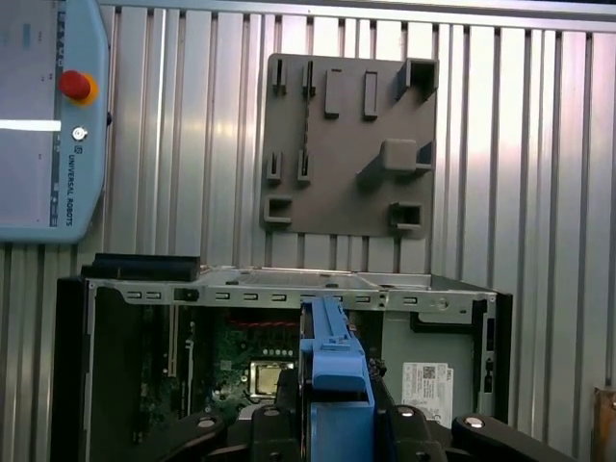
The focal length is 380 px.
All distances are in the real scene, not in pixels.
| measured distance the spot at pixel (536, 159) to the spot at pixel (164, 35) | 491 millimetres |
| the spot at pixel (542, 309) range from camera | 477 millimetres |
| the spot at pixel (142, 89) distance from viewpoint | 464 millimetres |
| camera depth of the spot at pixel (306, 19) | 471 millimetres |
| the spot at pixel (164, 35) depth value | 466 millimetres |
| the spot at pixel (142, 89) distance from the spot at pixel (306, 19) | 220 millimetres |
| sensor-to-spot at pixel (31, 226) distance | 423 millimetres |
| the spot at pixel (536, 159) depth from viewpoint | 479 millimetres |
